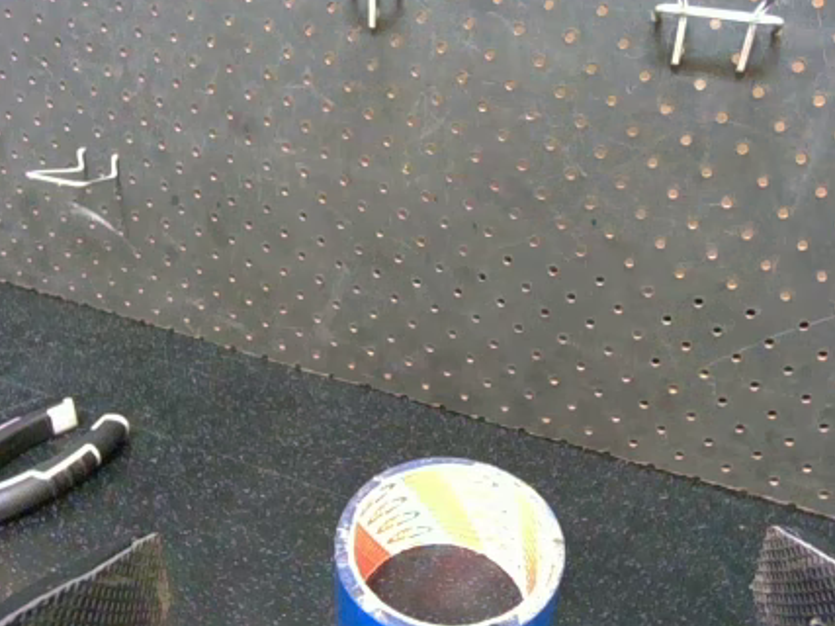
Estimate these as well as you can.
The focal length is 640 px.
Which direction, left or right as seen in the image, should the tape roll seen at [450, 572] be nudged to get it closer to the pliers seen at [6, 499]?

left

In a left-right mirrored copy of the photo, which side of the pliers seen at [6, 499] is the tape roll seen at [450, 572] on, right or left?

left

